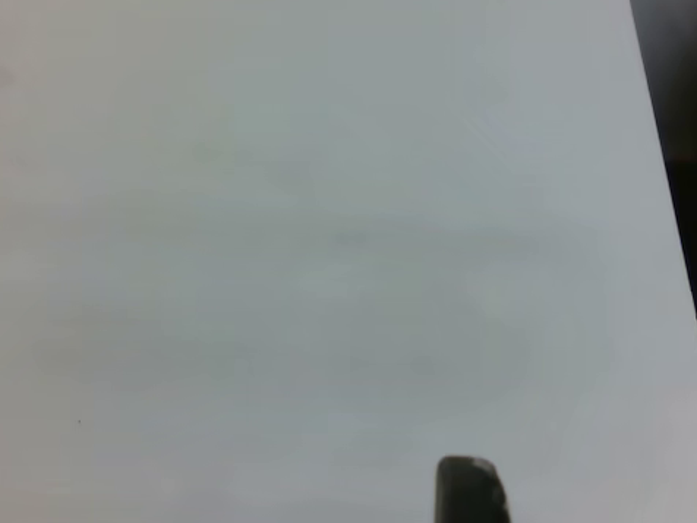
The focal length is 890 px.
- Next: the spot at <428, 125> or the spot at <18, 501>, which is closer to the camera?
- the spot at <18, 501>
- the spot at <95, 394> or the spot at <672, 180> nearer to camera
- the spot at <95, 394>
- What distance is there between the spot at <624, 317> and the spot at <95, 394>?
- ~12.0 inches
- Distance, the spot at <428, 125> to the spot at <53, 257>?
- ~10.0 inches
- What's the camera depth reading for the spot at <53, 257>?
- ~20.5 inches
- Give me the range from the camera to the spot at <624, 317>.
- ~20.9 inches
